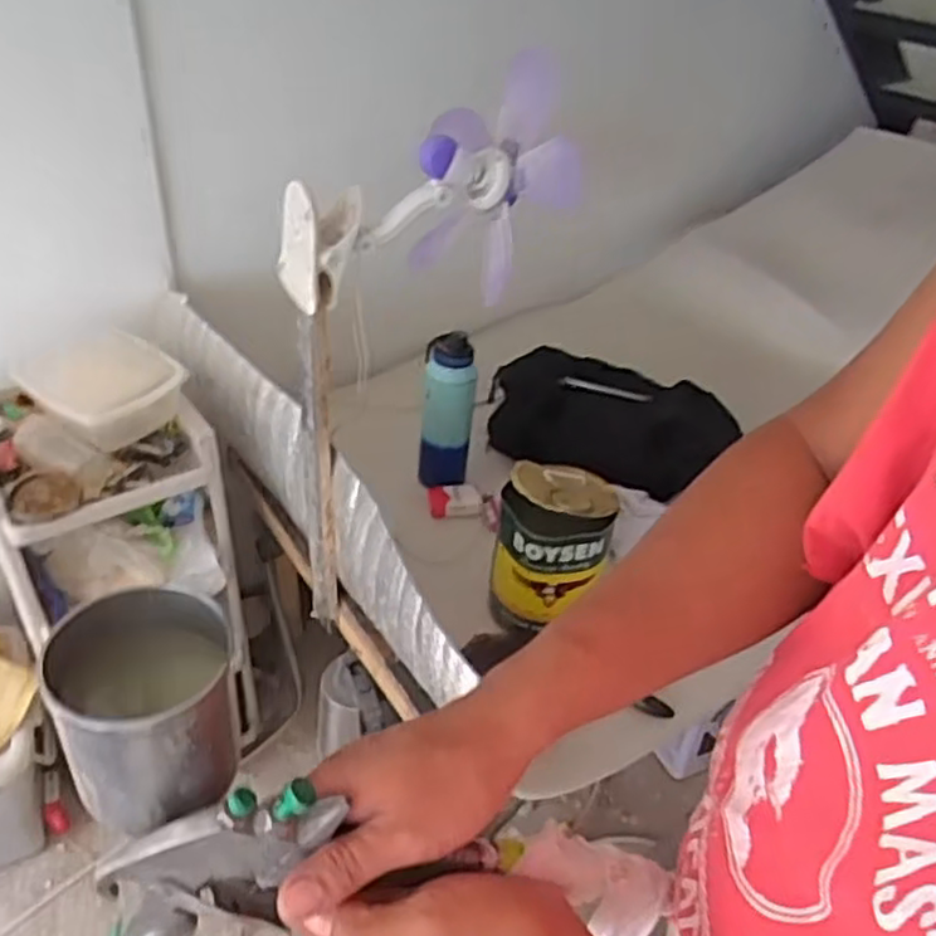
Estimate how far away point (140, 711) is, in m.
0.355
